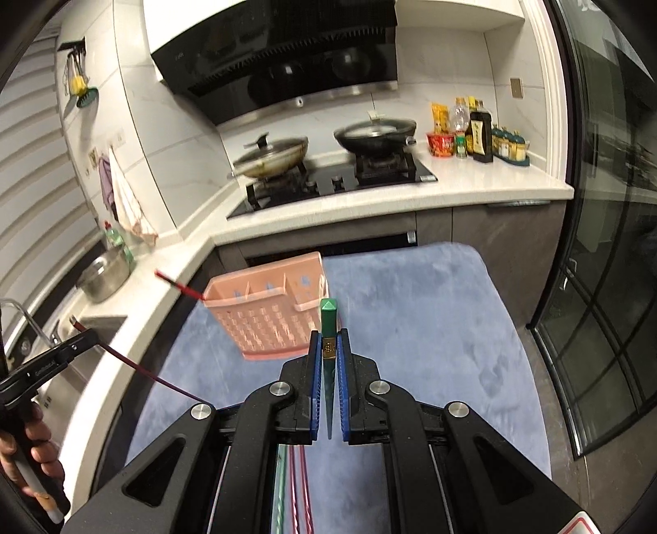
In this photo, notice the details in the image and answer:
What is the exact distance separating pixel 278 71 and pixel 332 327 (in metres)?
1.130

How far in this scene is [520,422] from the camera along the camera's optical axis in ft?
0.751

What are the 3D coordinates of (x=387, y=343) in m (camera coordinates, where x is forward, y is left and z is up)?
(0.400, -0.093, -0.110)

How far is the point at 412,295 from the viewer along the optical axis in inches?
18.35

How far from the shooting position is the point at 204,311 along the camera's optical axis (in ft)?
1.879

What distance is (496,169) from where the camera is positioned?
30.15 inches

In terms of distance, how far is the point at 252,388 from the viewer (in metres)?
0.384

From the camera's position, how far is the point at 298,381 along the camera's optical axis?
0.085 m

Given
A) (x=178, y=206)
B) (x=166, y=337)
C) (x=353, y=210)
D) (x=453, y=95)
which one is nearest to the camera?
(x=166, y=337)

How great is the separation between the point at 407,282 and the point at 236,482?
0.491m

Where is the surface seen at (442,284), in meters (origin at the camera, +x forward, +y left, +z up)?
(0.467, -0.220, -0.017)

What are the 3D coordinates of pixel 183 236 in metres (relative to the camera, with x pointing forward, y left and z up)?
(0.831, 0.549, 0.149)

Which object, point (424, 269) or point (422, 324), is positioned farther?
point (424, 269)

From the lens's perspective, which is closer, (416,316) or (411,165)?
(416,316)

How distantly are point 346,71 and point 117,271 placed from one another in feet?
3.912

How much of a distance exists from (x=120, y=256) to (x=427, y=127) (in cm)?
144.1

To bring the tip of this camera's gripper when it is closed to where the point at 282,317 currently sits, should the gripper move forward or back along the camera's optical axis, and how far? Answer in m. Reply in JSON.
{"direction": "forward", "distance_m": 0.238}

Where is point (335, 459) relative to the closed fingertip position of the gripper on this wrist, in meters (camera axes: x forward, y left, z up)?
(0.142, -0.005, -0.204)

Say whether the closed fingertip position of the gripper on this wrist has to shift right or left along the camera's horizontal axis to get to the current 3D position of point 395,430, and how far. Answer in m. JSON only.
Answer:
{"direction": "right", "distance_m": 0.017}

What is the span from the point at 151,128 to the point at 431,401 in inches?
44.09

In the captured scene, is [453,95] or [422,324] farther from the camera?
[453,95]

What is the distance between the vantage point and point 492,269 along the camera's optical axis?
82.3 centimetres

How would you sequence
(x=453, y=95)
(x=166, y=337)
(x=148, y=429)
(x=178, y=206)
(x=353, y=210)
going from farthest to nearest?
(x=453, y=95) > (x=178, y=206) > (x=353, y=210) > (x=166, y=337) > (x=148, y=429)

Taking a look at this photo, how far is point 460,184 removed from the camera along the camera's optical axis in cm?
69.6

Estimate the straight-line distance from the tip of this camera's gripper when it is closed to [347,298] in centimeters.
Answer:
37.5

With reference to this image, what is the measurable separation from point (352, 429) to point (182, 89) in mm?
1197

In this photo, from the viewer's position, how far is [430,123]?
1.014m
